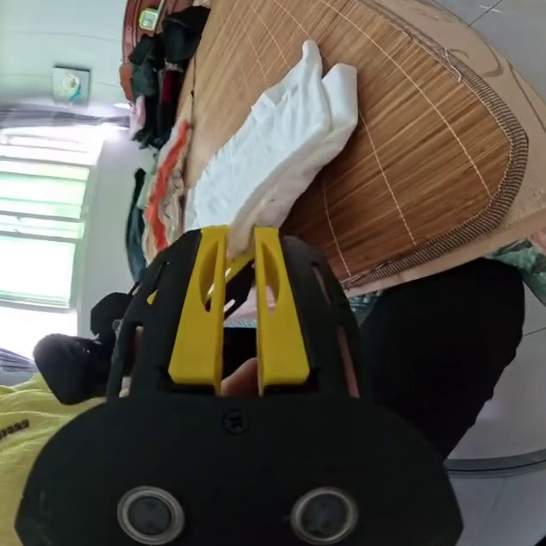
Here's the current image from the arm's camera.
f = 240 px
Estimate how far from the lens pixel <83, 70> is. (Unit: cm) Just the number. 152.7
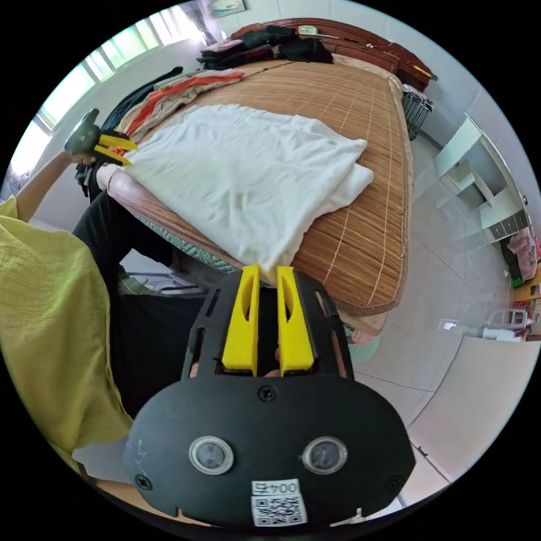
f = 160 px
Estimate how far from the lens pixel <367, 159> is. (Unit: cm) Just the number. 27.8
